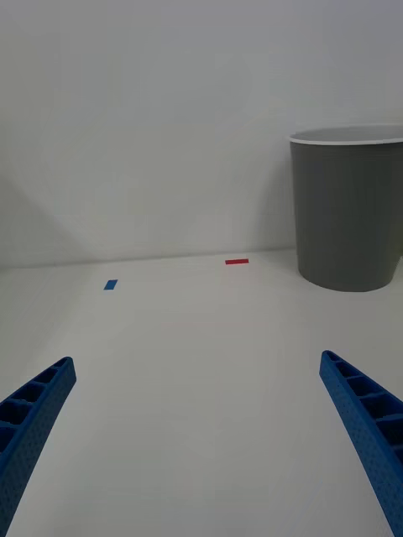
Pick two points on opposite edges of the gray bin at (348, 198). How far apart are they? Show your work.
True size ≈ 28.4 cm
Edge pixels: (346, 127), (346, 290)
Size in pixels = 290 - 127 = 163 px
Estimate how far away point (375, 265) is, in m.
0.498
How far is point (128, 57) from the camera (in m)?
0.537
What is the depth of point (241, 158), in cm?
60.6
